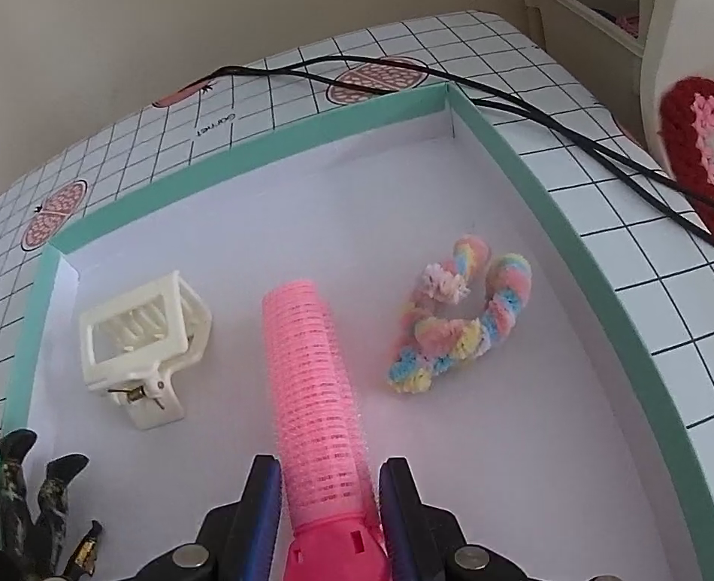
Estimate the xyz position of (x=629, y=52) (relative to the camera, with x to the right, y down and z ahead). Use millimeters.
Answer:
(195, -176, 257)

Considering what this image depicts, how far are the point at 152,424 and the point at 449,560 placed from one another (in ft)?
0.427

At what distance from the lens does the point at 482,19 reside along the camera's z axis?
32.7cm

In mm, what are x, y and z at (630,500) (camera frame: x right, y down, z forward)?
(84, 60, 111)

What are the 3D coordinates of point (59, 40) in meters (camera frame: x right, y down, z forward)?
(-0.297, -0.273, 0.356)

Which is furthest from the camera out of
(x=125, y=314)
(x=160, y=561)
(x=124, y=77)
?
(x=124, y=77)

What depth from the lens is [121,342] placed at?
16.2cm

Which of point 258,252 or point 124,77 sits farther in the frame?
point 124,77

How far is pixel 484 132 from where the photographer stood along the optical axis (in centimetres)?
19.0

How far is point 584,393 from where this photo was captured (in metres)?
0.136

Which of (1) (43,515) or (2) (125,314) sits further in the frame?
(2) (125,314)

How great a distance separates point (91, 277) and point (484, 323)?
0.210 metres

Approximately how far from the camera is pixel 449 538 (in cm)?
8.4

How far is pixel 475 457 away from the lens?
132 millimetres

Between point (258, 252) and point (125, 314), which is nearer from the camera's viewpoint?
point (125, 314)

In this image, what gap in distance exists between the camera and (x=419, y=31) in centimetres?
32.7

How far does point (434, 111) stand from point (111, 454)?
21.6 cm

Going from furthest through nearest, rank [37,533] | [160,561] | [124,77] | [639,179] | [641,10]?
[124,77] > [641,10] > [639,179] > [37,533] > [160,561]

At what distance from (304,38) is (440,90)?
0.282 m

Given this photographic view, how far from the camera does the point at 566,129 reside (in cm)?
21.2

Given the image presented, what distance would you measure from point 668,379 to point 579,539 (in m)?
0.065

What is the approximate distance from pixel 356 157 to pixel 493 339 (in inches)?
5.34

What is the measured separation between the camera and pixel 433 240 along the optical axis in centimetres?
18.8
